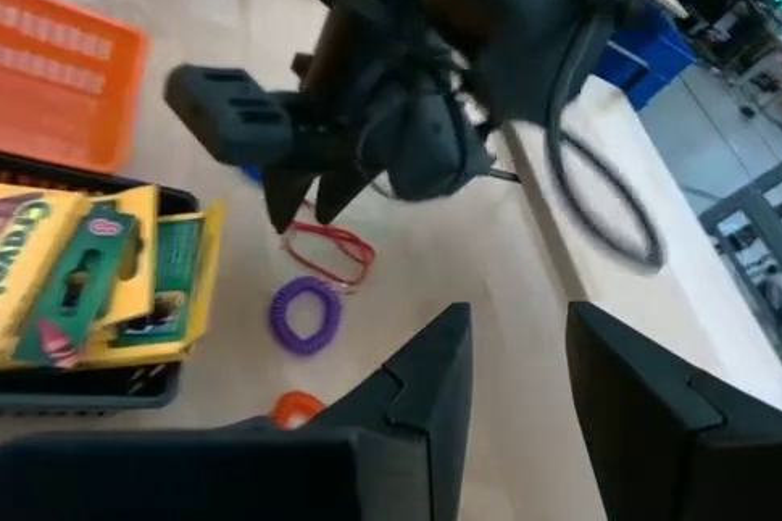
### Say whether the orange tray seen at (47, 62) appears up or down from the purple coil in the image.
up

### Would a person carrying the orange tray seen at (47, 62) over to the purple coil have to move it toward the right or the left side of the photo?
right

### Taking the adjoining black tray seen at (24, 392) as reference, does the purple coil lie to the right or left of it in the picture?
right

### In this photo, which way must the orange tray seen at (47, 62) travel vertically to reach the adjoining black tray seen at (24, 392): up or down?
down

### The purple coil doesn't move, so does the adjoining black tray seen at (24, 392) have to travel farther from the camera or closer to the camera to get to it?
farther

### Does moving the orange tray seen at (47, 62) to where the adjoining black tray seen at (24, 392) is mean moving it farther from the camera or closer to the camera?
closer

